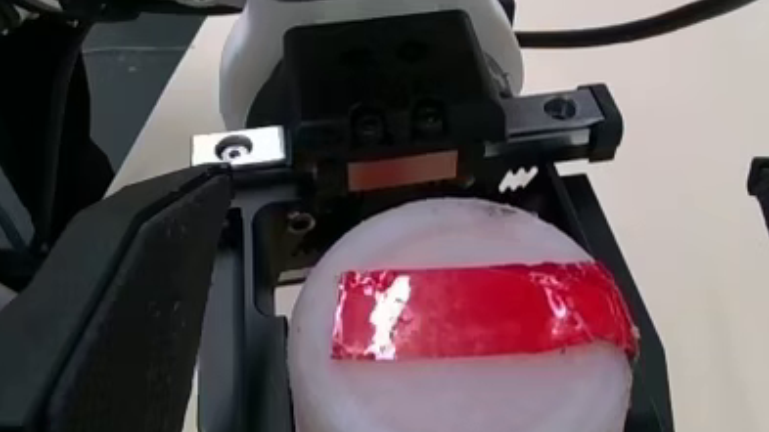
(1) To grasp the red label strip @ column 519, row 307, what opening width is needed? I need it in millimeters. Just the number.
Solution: 10
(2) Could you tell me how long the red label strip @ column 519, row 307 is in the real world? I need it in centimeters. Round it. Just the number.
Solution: 4
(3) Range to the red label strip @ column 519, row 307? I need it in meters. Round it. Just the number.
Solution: 0.09
